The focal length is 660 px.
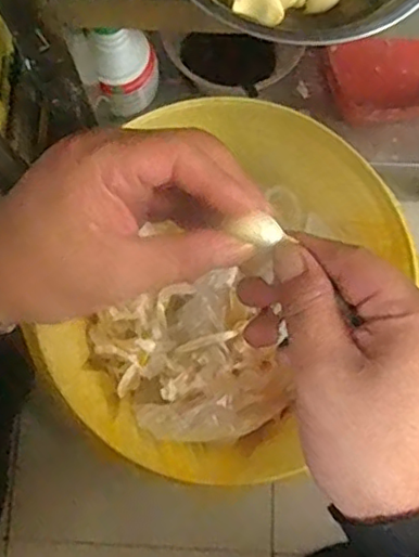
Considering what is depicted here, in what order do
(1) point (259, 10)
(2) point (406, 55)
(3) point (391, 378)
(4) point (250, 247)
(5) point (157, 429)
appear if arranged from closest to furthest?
(3) point (391, 378) < (4) point (250, 247) < (1) point (259, 10) < (5) point (157, 429) < (2) point (406, 55)

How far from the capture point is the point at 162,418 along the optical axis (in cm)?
54.2

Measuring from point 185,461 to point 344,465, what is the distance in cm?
25.9

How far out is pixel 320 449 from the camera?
0.892ft

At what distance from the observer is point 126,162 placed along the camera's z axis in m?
0.27

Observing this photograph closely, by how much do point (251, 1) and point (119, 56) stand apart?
0.25 meters

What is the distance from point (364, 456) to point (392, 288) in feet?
0.22

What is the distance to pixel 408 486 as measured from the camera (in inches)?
10.17

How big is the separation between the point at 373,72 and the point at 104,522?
59.8cm

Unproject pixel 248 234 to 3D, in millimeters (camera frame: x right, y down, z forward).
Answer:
(17, -21, 300)

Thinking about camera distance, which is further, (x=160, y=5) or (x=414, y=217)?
(x=414, y=217)

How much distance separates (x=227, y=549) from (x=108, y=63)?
542 mm

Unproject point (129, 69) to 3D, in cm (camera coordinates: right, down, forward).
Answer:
(-7.4, -19.3, 58.6)

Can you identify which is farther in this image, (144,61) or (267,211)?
(144,61)

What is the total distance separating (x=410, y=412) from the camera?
0.26 meters

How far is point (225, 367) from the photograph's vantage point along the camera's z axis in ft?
1.86

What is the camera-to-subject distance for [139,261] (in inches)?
11.32

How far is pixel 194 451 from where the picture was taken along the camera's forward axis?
1.722 feet

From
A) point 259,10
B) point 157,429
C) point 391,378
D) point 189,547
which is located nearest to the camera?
point 391,378

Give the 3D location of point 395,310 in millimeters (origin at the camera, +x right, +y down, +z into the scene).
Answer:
(74, 12, 272)

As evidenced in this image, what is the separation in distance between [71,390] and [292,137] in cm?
27.1

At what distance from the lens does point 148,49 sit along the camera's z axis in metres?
0.58

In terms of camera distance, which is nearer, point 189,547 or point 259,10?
point 259,10
